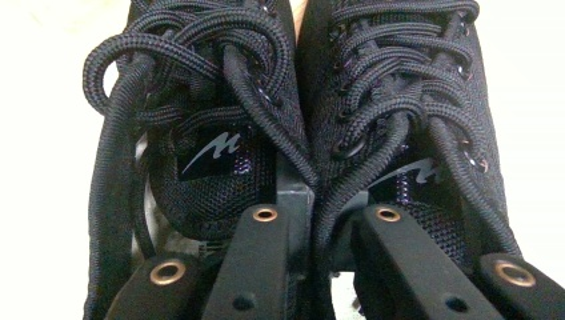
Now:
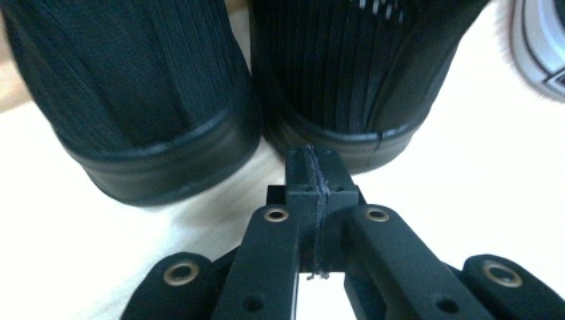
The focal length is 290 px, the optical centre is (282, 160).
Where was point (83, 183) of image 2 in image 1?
hidden
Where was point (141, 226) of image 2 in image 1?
hidden
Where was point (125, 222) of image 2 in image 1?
hidden
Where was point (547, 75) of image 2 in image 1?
out of view
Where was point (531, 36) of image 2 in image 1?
out of view
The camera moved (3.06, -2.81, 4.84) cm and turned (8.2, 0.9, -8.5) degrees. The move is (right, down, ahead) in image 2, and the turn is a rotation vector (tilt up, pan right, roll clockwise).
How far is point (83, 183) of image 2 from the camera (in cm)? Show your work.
In image 1: hidden, so can't triangulate
Estimated depth ≈ 14.2 cm
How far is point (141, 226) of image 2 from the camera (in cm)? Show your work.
In image 1: hidden, so can't triangulate
Estimated depth ≈ 13.8 cm
